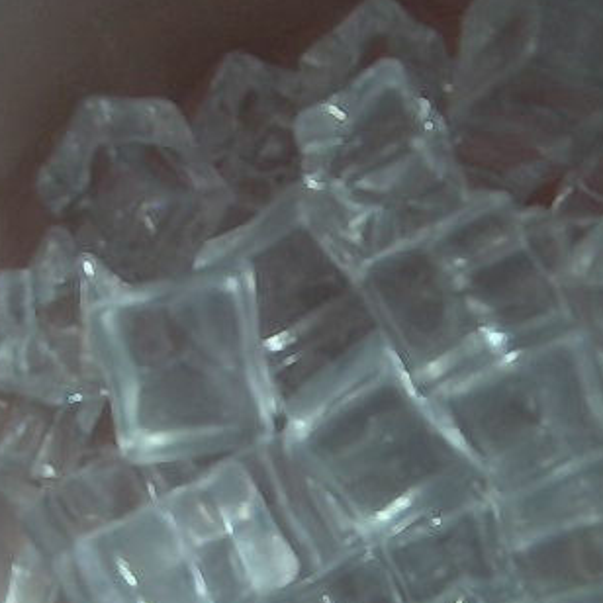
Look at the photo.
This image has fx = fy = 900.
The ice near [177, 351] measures 2.4 centimetres across.
